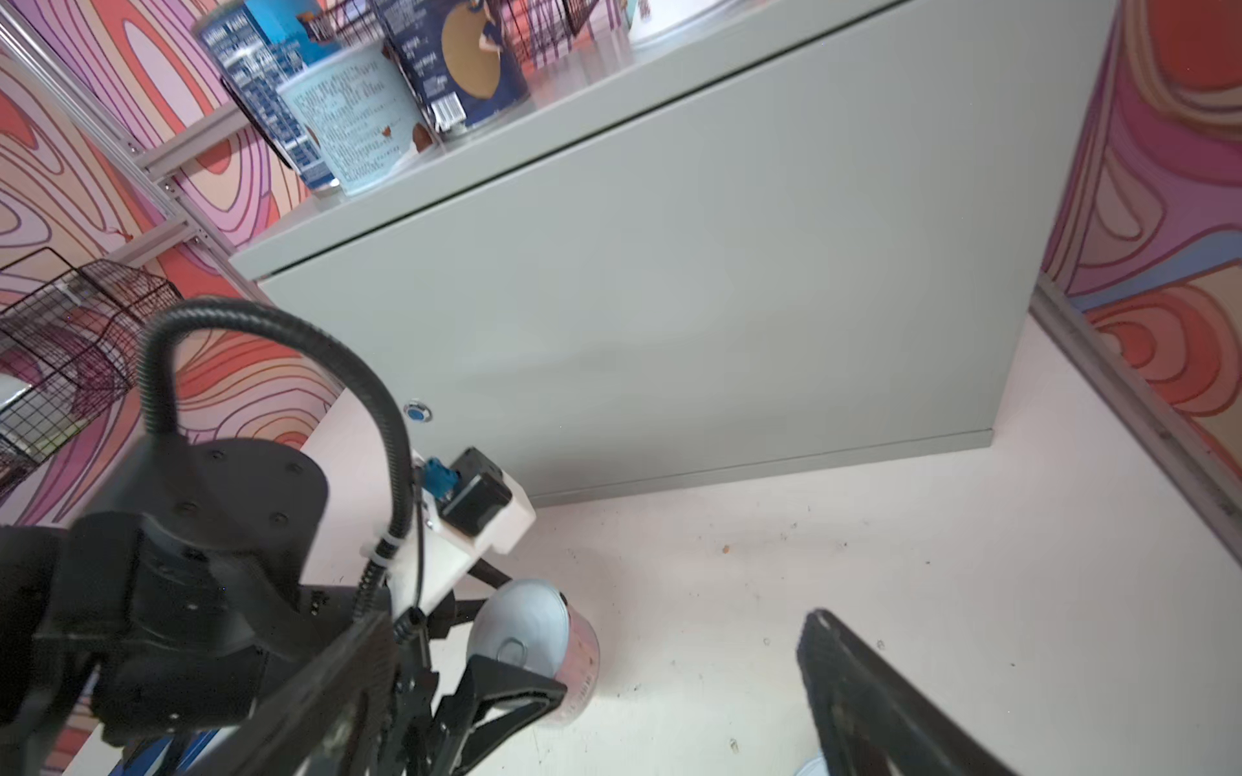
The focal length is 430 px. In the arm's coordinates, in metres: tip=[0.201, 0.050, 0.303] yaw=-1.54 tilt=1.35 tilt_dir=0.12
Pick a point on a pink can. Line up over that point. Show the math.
Pink can: pixel (532, 632)
Spot straight below the gripper: below the image
Offset right in the image ≈ -0.109 m
Offset up in the image ≈ 0.081 m
Image right, in the arm's axes = (cos(yaw), sin(yaw)) = (cos(-1.54), sin(-1.54)) = (0.031, -1.000)
Image up, in the arm's axes = (-sin(yaw), cos(yaw)) = (1.000, 0.031)
Move = offset right × image right + offset up × image up = -0.109 × (0.031, -1.000) + 0.081 × (1.000, 0.031) = (0.078, 0.112) m
Goal = tip + move = (0.201, 0.050) + (0.078, 0.112) = (0.279, 0.162) m
Distance to move = √(0.078² + 0.112²) = 0.136 m
Lined up to begin with (within 0.02 m)? 0.136 ≥ 0.02, so no
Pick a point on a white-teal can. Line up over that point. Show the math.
White-teal can: pixel (351, 98)
Spot straight below the gripper: below the image
Offset right in the image ≈ -0.114 m
Offset up in the image ≈ 0.265 m
Image right, in the arm's axes = (cos(yaw), sin(yaw)) = (cos(-1.54), sin(-1.54)) = (0.031, -1.000)
Image up, in the arm's axes = (-sin(yaw), cos(yaw)) = (1.000, 0.031)
Move = offset right × image right + offset up × image up = -0.114 × (0.031, -1.000) + 0.265 × (1.000, 0.031) = (0.261, 0.122) m
Goal = tip + move = (0.201, 0.050) + (0.261, 0.122) = (0.462, 0.172) m
Distance to move = √(0.261² + 0.122²) = 0.288 m
Lined up to begin with (within 0.02 m)? 0.288 ≥ 0.02, so no
